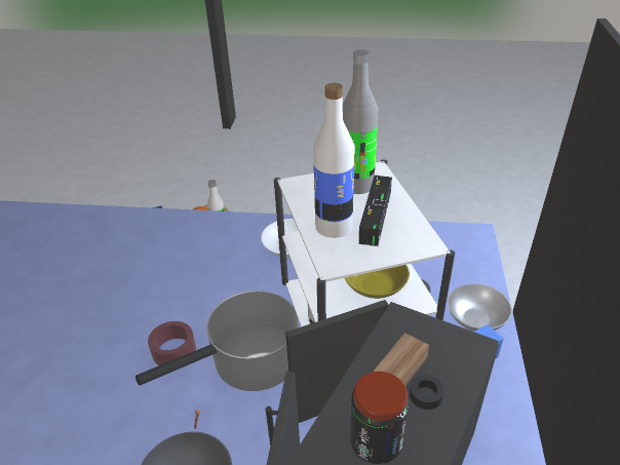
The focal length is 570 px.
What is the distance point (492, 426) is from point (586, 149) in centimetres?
67.9

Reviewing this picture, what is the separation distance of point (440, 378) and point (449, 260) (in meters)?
0.26

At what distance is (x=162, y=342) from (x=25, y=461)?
36.4 centimetres

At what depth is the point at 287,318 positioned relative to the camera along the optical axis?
1.32 meters

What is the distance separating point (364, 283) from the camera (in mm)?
1249

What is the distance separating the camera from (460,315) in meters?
1.39

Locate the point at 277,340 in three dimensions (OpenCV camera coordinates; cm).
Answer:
(-7.6, 25.8, 134.5)

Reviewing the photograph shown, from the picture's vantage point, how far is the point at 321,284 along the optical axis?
1.03 m

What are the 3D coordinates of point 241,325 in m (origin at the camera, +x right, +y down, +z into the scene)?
(-0.165, 0.227, 1.372)

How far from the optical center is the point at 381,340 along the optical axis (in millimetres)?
984

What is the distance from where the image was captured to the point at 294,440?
38.81 inches

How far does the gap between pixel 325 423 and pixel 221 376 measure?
0.46 meters

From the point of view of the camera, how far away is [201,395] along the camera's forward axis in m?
1.23

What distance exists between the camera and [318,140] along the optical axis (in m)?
1.02

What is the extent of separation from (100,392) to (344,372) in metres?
0.55

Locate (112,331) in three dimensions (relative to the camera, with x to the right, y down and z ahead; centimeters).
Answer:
(-48.1, 24.2, 139.0)

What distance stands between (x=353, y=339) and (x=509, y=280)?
187.6 centimetres

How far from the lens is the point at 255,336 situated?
4.453 feet
